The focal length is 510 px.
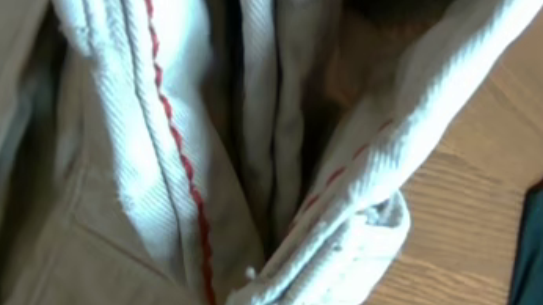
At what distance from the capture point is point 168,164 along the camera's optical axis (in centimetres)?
7.5

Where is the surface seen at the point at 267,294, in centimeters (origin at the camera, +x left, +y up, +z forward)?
(0.0, -1.7, 6.3)

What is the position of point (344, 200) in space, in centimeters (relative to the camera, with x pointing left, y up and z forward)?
(-1.0, -0.6, 6.8)

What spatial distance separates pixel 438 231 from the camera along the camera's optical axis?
0.561 metres

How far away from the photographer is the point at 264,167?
0.087m

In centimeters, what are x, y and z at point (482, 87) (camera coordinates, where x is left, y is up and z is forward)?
(-23.5, 7.3, 56.7)

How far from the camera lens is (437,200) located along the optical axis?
0.549m

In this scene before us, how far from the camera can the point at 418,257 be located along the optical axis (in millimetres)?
543

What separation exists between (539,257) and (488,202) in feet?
0.512

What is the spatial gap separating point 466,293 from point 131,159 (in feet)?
2.072

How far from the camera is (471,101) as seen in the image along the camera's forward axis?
55.9cm

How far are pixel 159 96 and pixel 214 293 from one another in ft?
0.109

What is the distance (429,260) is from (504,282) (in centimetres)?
19.5

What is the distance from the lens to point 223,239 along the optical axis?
0.083 m

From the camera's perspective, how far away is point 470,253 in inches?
24.06

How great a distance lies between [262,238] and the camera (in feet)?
0.292
